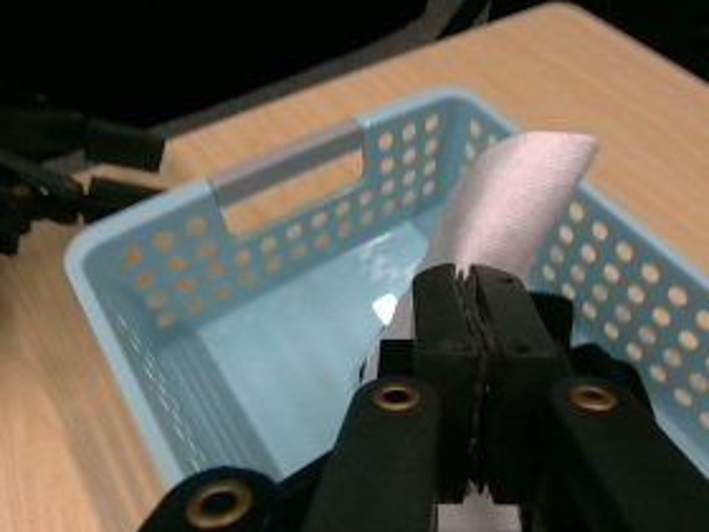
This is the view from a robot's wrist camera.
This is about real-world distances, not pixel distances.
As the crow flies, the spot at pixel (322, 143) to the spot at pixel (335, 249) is 7.2 cm.
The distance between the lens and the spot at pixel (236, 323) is 30.4 cm.
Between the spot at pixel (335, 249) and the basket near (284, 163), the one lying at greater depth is the spot at pixel (335, 249).
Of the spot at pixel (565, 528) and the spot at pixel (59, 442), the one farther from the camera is the spot at pixel (59, 442).
